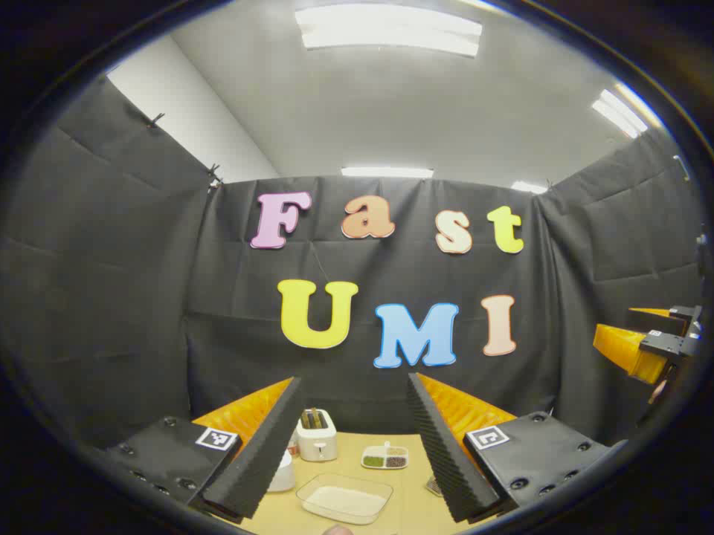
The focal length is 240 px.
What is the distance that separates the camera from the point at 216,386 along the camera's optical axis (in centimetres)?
91.8

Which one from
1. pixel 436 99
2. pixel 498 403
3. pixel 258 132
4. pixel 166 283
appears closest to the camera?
pixel 498 403

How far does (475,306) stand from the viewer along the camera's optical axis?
87.8 centimetres

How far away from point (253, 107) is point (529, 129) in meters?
3.02

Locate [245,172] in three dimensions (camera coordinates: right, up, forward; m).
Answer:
(-1.311, 1.279, 2.364)

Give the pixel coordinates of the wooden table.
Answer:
(414, 513)

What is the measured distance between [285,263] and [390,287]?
50.8 centimetres

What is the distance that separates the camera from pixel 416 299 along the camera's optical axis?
95.9cm

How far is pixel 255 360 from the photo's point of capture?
964mm

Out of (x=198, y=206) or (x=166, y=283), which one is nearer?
(x=166, y=283)

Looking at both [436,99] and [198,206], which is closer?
[198,206]

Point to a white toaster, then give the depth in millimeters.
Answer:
[316,435], 591 millimeters

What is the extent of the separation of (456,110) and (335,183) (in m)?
1.78

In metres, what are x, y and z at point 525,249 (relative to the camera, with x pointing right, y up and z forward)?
(0.758, 0.096, 0.874)

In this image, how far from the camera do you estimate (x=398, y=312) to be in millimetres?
971

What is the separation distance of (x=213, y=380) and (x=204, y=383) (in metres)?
0.07

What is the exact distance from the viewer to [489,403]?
0.70m

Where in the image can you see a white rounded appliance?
[282, 472]

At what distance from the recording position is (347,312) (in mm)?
1007

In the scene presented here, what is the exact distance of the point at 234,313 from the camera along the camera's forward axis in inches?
40.31
